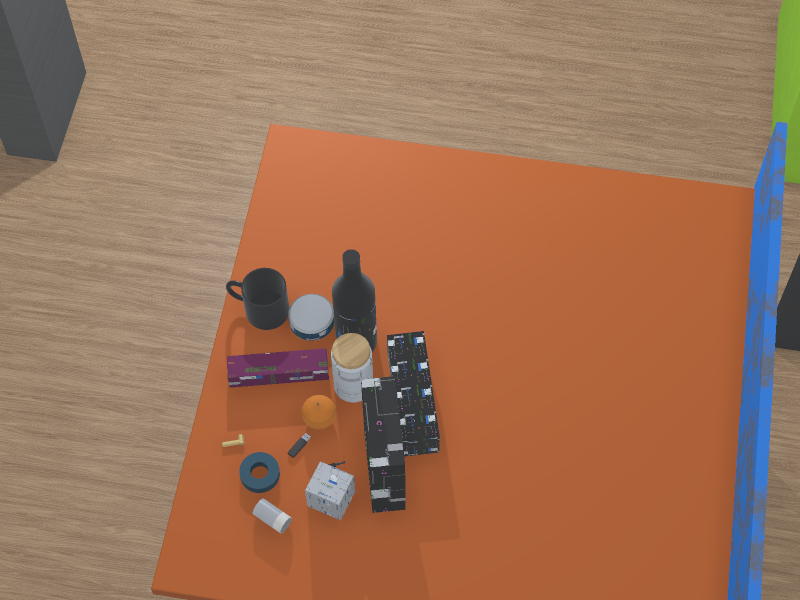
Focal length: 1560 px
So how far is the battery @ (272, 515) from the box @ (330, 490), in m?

0.11

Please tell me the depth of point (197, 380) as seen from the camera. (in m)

3.90

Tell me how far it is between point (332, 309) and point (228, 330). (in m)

0.20

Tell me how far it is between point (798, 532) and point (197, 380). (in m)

1.51

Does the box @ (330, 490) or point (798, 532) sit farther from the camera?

point (798, 532)

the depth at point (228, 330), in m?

2.90

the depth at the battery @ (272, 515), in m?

2.69

